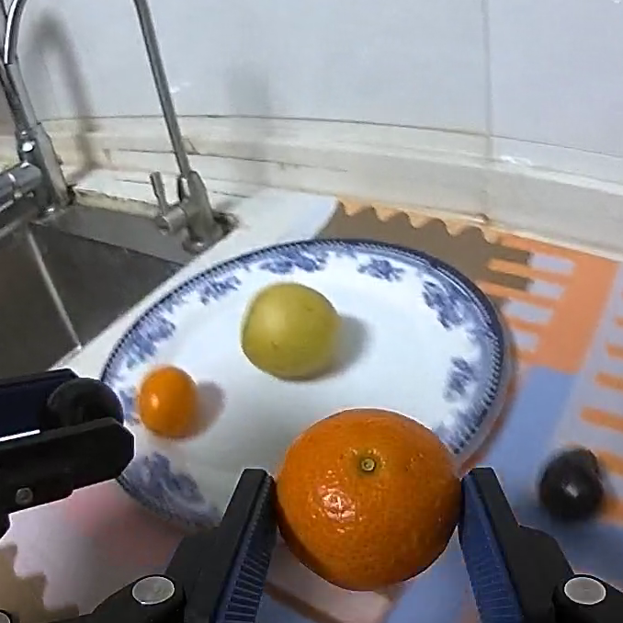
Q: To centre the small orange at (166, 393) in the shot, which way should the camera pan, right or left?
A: left
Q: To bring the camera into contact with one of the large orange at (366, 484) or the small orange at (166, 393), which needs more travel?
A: the small orange
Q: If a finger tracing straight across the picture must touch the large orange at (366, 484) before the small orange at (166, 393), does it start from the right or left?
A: right
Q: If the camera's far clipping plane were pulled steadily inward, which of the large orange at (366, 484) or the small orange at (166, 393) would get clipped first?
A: the small orange
